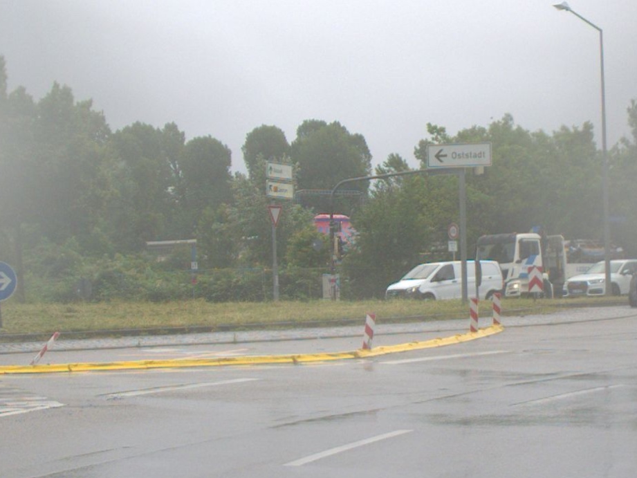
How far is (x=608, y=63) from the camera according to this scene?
1782 inches

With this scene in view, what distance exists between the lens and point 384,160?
45692 millimetres

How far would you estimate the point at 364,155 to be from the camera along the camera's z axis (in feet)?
150

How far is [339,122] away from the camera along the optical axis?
4606 cm

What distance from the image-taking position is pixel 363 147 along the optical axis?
4582 cm

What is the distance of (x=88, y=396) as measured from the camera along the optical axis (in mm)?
23262

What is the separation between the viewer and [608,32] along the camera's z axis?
45.3 metres

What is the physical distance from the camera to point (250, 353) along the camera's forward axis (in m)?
31.2

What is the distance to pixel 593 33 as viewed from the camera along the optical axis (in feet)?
150
